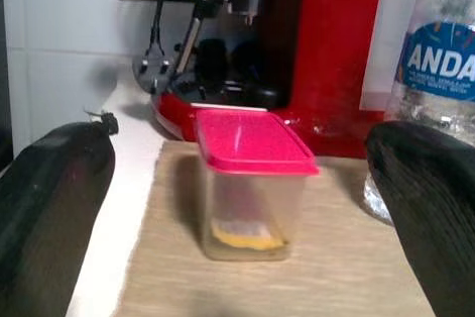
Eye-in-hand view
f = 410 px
The physical length of the pink-lidded container @ 258,166 comes to roughly ten centimetres.
From the image, the width of the pink-lidded container @ 258,166 is estimated at six centimetres.
The real-world distance between the bottle @ 469,14 and the pink-lidded container @ 258,166 is approximately fifteen centimetres.
In this image, the depth of the pink-lidded container @ 258,166 is roughly twenty-two centimetres.
